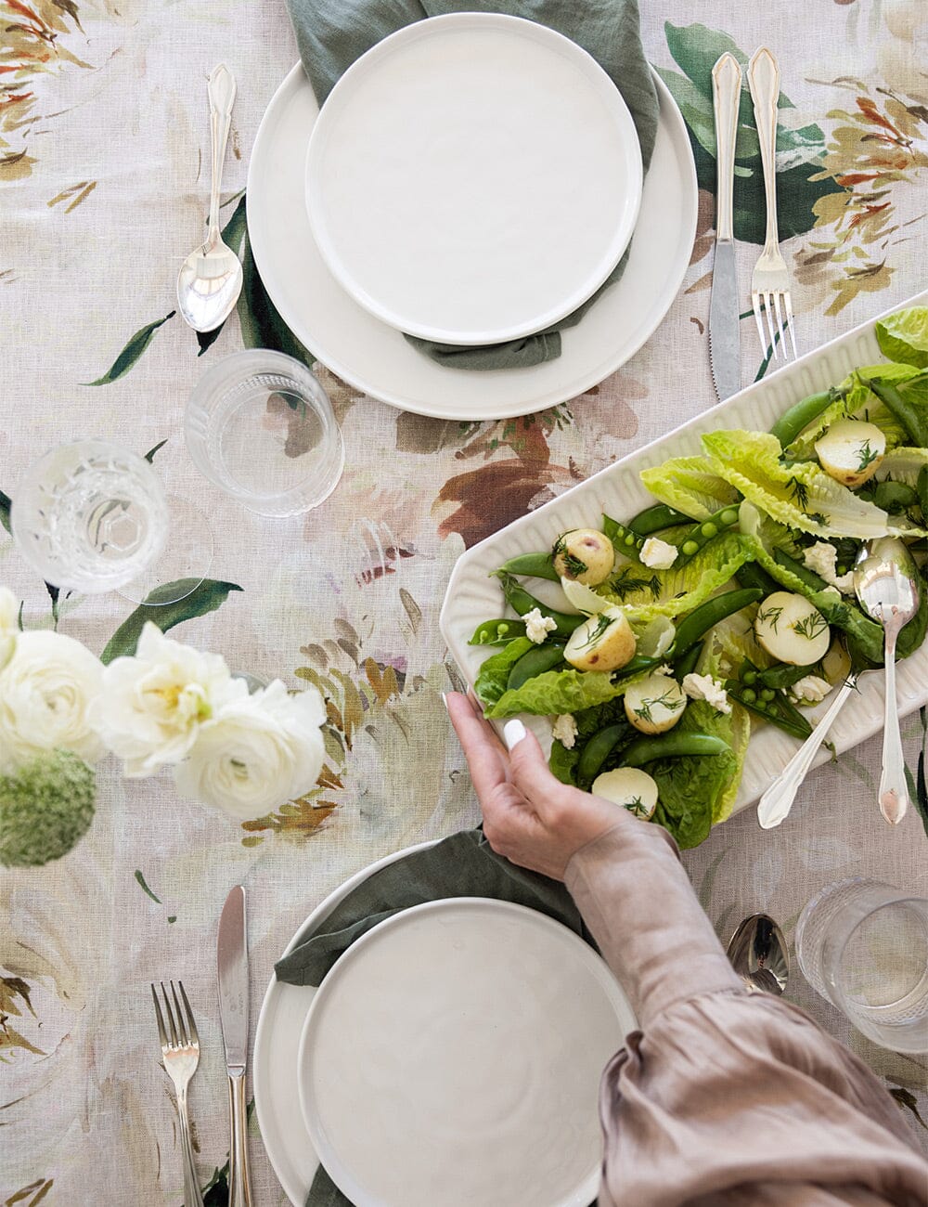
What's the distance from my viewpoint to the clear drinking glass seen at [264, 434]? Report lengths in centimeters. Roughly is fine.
77 cm
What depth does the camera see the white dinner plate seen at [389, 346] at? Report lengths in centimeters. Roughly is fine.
78 cm
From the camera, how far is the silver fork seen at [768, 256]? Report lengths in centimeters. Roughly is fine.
79 cm
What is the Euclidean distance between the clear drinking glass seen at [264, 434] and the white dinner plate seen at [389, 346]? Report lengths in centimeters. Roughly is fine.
9 cm
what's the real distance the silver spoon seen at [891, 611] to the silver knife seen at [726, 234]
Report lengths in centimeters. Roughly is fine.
26 cm
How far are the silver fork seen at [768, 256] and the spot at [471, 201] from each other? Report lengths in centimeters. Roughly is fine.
19 cm
